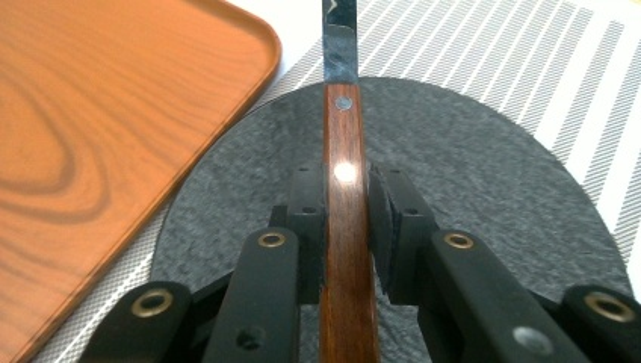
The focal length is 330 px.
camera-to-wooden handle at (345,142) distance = 10.0 cm
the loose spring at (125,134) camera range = No loose spring in this image
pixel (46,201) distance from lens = 17.1 cm
